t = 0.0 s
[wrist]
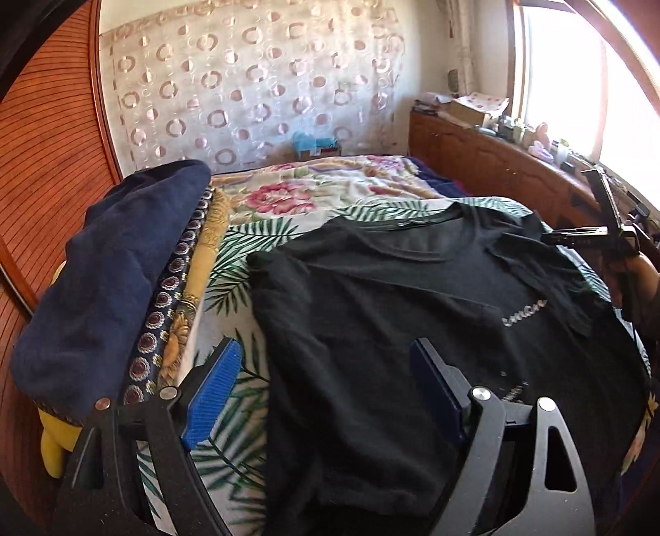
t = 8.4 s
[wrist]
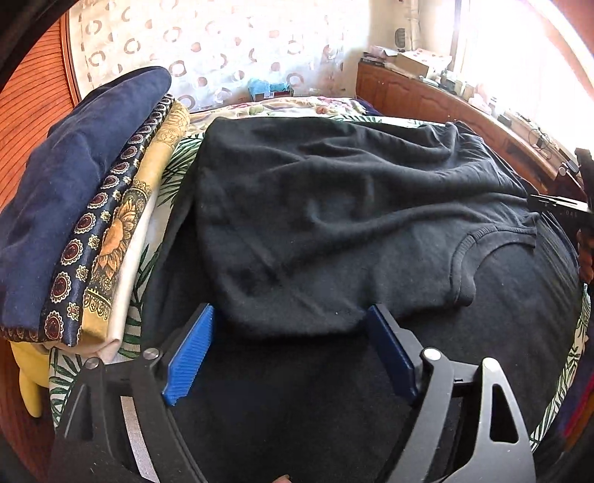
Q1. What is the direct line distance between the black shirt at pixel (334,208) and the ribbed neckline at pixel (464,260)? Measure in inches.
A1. 4.2 inches.

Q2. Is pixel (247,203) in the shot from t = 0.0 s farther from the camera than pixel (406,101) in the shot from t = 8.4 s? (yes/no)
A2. No.

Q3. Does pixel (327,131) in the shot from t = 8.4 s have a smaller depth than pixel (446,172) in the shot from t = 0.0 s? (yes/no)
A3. Yes.

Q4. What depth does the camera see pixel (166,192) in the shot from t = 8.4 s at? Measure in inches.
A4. 7.0 inches.

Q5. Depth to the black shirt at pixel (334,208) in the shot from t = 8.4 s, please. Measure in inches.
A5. 6.1 inches.

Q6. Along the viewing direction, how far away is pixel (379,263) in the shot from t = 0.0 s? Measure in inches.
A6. 9.1 inches.

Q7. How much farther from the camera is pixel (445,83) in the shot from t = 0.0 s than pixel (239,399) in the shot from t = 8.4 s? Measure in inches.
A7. 54.6 inches.

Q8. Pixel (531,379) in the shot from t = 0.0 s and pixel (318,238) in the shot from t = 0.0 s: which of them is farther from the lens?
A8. Pixel (318,238) in the shot from t = 0.0 s.

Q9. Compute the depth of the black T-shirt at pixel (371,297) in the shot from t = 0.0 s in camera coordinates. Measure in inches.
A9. 8.0 inches.

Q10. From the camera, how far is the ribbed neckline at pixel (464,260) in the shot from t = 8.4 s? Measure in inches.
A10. 5.3 inches.

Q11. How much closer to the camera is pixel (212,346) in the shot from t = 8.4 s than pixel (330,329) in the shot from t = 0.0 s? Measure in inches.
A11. 2.6 inches.

